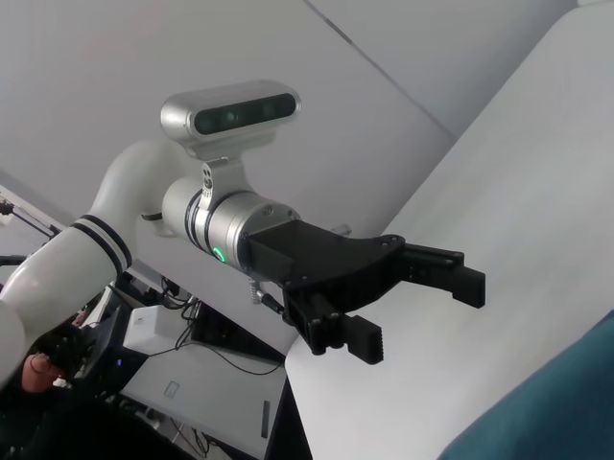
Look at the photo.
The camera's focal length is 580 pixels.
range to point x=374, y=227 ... 857 millimetres
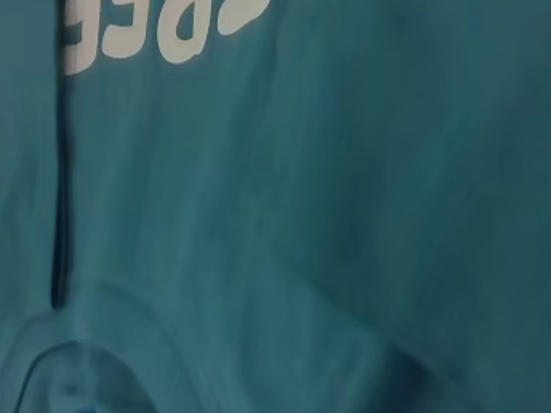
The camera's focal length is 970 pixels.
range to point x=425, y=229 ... 247 millimetres
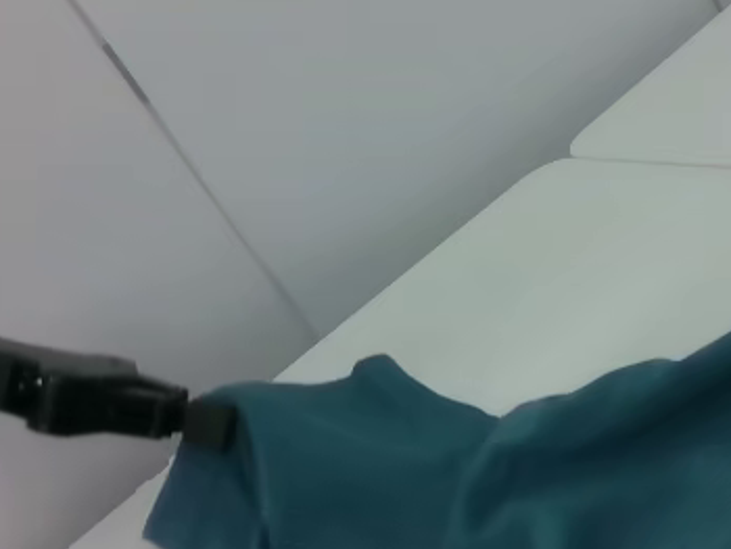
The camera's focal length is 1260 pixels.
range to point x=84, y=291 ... 842 millimetres
